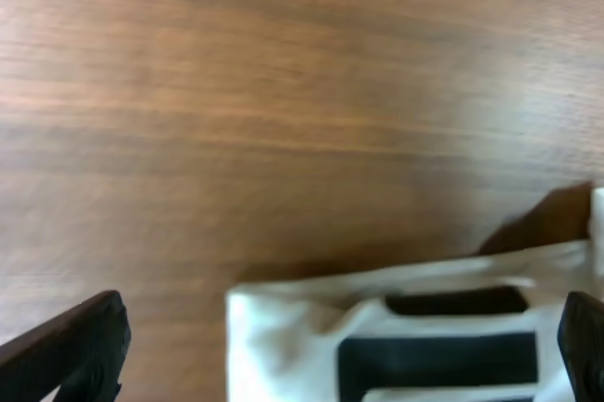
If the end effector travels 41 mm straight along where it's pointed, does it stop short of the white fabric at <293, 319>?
yes
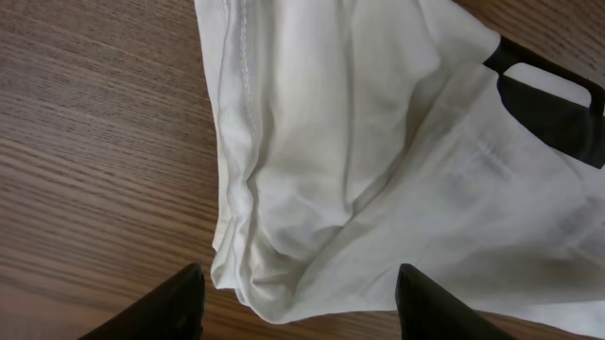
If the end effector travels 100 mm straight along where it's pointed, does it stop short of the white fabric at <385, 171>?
no
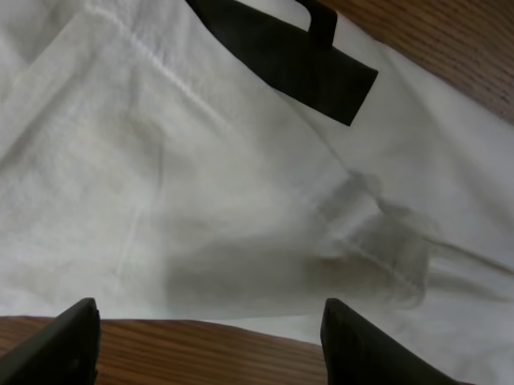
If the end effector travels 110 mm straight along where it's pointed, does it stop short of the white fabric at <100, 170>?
no
